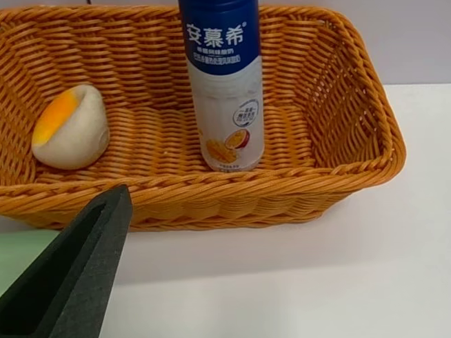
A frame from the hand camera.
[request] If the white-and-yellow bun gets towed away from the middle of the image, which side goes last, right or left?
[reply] right
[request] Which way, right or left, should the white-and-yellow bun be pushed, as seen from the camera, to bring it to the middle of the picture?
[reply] right
